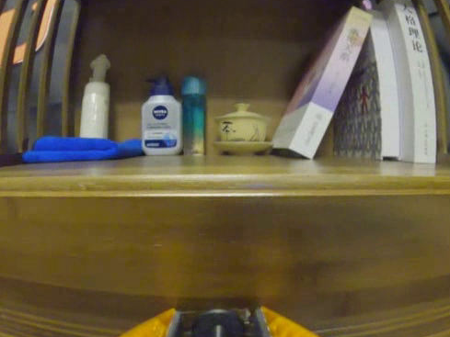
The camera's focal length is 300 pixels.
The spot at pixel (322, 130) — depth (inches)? 12
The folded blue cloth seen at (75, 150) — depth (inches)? 13
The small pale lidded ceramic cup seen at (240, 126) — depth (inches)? 16
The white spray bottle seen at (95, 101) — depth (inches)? 17
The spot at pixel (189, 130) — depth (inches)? 18
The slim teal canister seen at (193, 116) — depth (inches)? 18
